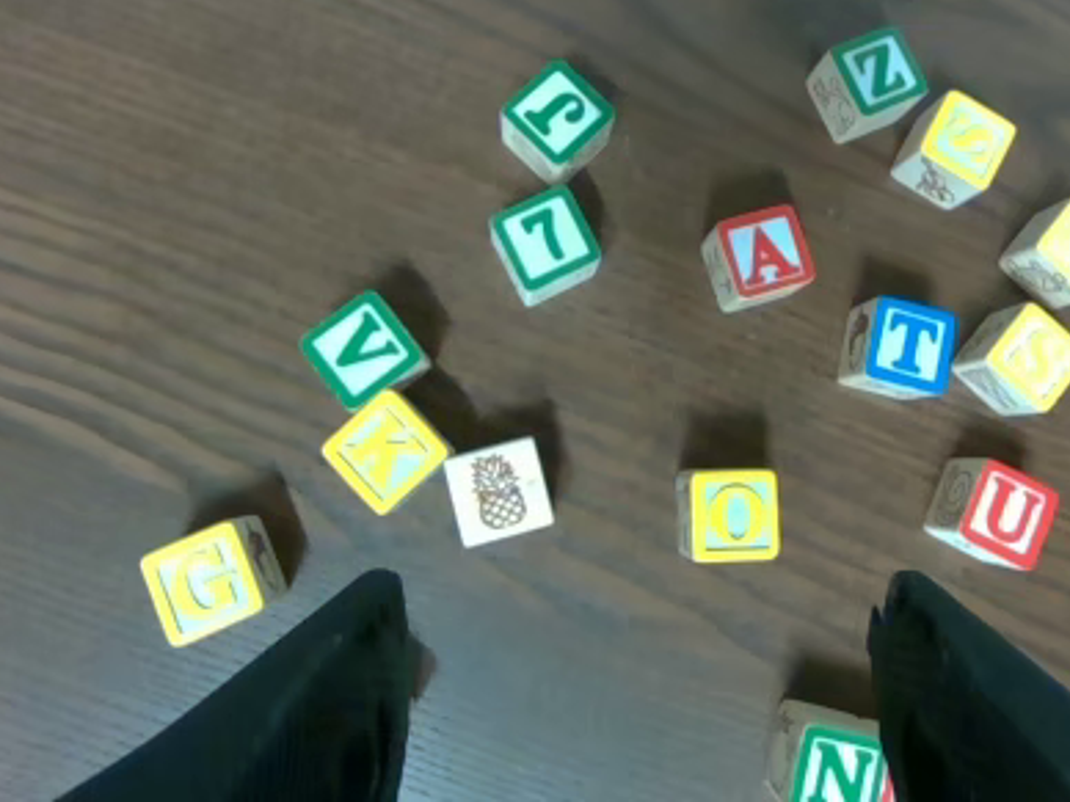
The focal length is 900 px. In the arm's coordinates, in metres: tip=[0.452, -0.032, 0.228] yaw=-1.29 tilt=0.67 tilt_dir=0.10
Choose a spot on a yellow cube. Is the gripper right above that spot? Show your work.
Yellow cube: pixel (1065, 254)
Spot straight below the gripper: (539, 528)
Offset right in the picture: about 0.191 m
Offset up in the picture: about 0.101 m
Picture right, in the arm's axes = (cos(yaw), sin(yaw)) = (cos(-1.29), sin(-1.29)) = (0.277, -0.961)
Picture up, in the arm's axes = (-sin(yaw), cos(yaw)) = (0.961, 0.277)
Move = offset right * picture right + offset up * picture up = 0.191 * (0.277, -0.961) + 0.101 * (0.961, 0.277) = (0.150, -0.156) m
Target = tip + move = (0.452, -0.032) + (0.150, -0.156) = (0.602, -0.188) m
Length of the move = sqrt(0.150^2 + (-0.156)^2) = 0.216 m
Lined up (within 0.02 m)? 0.216 >= 0.02, so no
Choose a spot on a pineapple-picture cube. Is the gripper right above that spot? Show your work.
Pineapple-picture cube: pixel (497, 483)
Spot straight below the gripper: (539, 528)
Offset right in the picture: about -0.014 m
Offset up in the picture: about 0.014 m
Picture right, in the arm's axes = (cos(yaw), sin(yaw)) = (cos(-1.29), sin(-1.29)) = (0.277, -0.961)
Picture up, in the arm's axes = (-sin(yaw), cos(yaw)) = (0.961, 0.277)
Move = offset right * picture right + offset up * picture up = -0.014 * (0.277, -0.961) + 0.014 * (0.961, 0.277) = (0.010, 0.017) m
Target = tip + move = (0.452, -0.032) + (0.010, 0.017) = (0.462, -0.015) m
Length of the move = sqrt(0.010^2 + 0.017^2) = 0.01972 m
Lined up (within 0.02 m)? 0.01972 < 0.02, so yes
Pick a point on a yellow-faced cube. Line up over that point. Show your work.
Yellow-faced cube: pixel (387, 453)
Spot straight below the gripper: (539, 528)
Offset right in the picture: about -0.050 m
Offset up in the picture: about 0.024 m
Picture right, in the arm's axes = (cos(yaw), sin(yaw)) = (cos(-1.29), sin(-1.29)) = (0.277, -0.961)
Picture up, in the arm's axes = (-sin(yaw), cos(yaw)) = (0.961, 0.277)
Move = offset right * picture right + offset up * picture up = -0.050 * (0.277, -0.961) + 0.024 * (0.961, 0.277) = (0.009, 0.055) m
Target = tip + move = (0.452, -0.032) + (0.009, 0.055) = (0.461, 0.023) m
Length of the move = sqrt(0.009^2 + 0.055^2) = 0.056 m
Lined up to begin with (within 0.02 m)? 0.056 >= 0.02, so no
